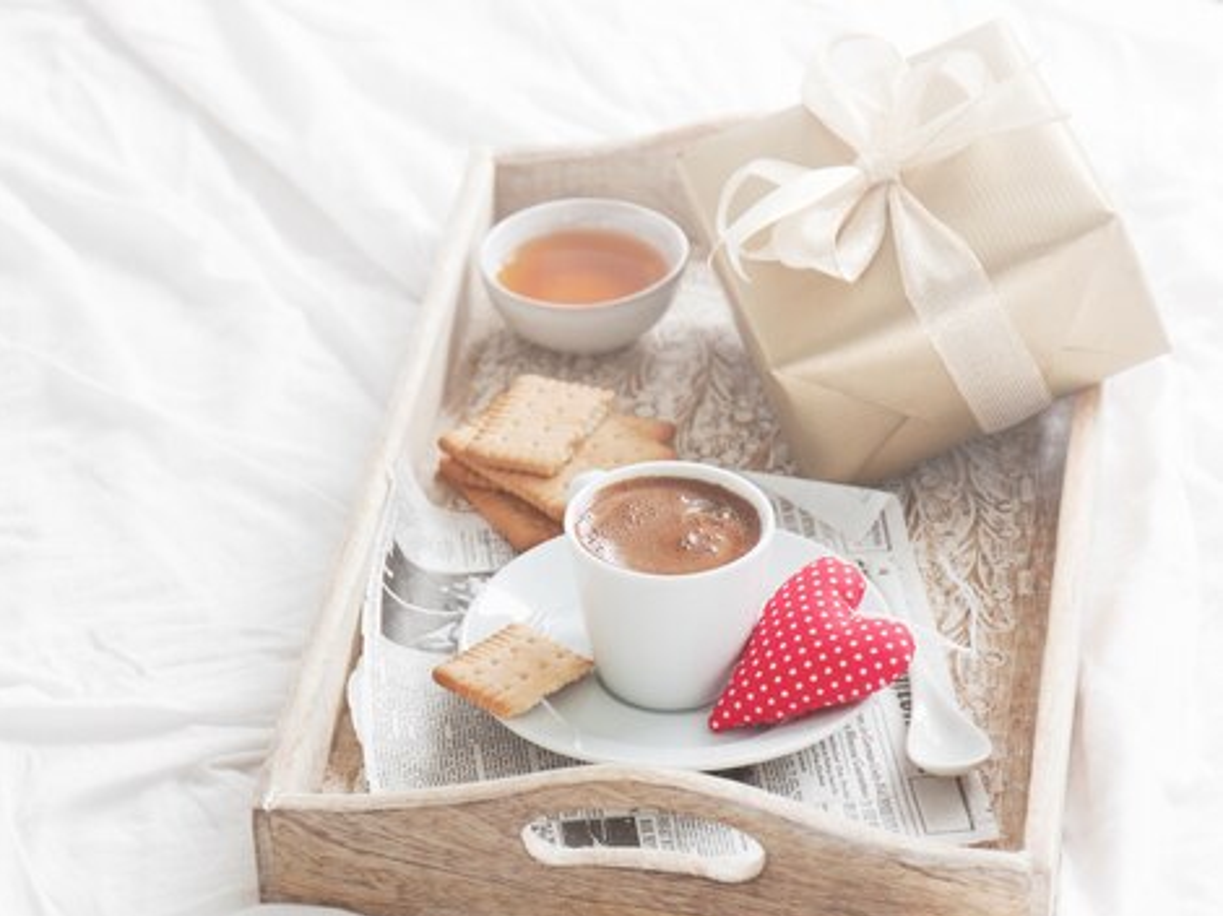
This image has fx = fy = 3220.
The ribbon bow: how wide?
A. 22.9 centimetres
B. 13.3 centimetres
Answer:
B.
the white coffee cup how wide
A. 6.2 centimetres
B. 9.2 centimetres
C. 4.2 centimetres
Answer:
A.
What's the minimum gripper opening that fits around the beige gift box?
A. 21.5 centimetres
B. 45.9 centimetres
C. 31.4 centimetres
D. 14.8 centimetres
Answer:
D.
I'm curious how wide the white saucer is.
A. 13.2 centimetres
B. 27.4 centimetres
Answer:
A.
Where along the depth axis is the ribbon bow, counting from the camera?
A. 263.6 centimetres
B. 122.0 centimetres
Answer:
B.
